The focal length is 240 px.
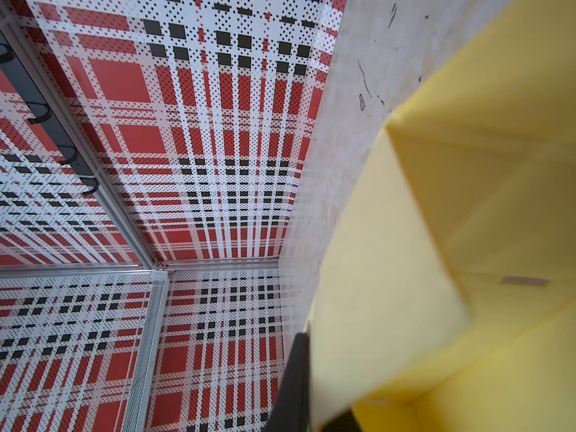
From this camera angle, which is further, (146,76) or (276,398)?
(146,76)

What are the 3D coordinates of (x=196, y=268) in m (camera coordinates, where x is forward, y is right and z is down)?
(0.938, -0.336, 0.183)

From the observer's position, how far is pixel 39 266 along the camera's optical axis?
33.49 inches

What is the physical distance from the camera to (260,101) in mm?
493

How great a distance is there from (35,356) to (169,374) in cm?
36.7

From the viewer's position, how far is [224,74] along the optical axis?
44.5cm

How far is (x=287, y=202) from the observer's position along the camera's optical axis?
755 mm

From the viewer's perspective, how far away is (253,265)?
3.209 feet

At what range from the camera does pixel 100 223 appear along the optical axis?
2.345 feet

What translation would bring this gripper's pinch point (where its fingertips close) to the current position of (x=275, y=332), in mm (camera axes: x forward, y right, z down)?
(774, -46, 334)

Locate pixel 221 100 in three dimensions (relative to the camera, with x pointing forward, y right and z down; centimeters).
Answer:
(48.3, -12.8, -21.2)

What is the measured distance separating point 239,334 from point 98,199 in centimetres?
56.0

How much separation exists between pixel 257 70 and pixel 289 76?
60 millimetres

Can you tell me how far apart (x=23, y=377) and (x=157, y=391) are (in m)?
0.34

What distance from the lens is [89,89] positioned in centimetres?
44.0

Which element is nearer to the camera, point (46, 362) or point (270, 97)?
point (270, 97)

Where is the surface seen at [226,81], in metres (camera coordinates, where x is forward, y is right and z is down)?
(0.456, -0.112, -0.234)

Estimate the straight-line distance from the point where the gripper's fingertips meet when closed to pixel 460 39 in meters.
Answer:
0.18

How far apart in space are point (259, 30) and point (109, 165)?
425 millimetres

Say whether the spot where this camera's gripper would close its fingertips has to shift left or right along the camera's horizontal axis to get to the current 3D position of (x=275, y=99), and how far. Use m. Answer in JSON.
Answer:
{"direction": "left", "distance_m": 0.030}

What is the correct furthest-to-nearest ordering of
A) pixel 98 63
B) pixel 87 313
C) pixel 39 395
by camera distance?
pixel 87 313
pixel 39 395
pixel 98 63

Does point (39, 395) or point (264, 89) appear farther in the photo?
point (39, 395)

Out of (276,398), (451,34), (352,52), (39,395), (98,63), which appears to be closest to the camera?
(276,398)

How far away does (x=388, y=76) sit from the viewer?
213 mm

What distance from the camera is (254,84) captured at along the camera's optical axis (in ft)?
1.53

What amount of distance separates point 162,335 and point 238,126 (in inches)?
26.80

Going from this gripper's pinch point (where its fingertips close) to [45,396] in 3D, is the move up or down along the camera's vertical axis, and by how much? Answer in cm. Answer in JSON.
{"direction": "down", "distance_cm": 40.1}
